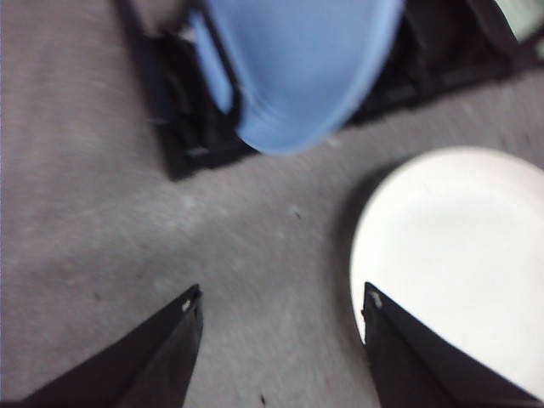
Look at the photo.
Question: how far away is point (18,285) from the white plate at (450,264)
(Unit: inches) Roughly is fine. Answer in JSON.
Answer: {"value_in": 12}

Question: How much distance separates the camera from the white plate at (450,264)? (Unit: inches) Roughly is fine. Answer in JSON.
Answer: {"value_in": 11}

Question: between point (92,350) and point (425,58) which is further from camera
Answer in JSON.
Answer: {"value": "point (425,58)"}

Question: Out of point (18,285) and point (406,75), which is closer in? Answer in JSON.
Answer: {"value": "point (18,285)"}

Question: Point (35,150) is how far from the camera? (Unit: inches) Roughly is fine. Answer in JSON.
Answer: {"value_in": 11}

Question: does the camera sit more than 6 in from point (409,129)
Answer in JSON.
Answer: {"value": true}

